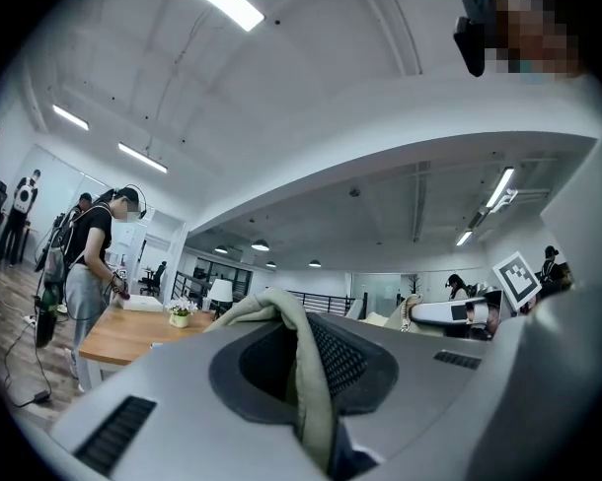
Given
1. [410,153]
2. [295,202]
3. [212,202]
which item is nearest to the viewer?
[410,153]

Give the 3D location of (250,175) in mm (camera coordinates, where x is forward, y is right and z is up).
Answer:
(2228, -826, 1050)

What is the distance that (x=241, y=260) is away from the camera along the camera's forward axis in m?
6.68

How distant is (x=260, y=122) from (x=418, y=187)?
3.44 m

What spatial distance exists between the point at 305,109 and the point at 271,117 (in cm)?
59.6

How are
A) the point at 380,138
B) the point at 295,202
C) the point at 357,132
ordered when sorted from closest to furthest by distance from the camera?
the point at 380,138 → the point at 357,132 → the point at 295,202

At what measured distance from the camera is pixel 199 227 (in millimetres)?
3157

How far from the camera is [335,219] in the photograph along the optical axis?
13.973 feet

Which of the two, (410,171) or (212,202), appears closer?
(410,171)

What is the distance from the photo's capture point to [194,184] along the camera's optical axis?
3640 millimetres

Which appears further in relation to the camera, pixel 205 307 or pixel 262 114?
pixel 262 114

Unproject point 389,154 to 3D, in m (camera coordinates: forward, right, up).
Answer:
(0.921, 0.661, 0.649)

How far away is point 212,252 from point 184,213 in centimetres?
303.0

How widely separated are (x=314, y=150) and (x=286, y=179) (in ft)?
1.45

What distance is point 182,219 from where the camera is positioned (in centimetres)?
343.4

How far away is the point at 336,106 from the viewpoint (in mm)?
1523

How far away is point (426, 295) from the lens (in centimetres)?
454.2

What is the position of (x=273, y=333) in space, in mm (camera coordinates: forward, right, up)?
(79, -16, -55)

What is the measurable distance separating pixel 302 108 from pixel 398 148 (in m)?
1.85

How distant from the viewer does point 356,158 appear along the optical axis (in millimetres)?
1041

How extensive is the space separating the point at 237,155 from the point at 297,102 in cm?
179.2

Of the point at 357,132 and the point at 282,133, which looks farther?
the point at 282,133

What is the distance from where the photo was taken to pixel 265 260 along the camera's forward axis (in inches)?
279.08
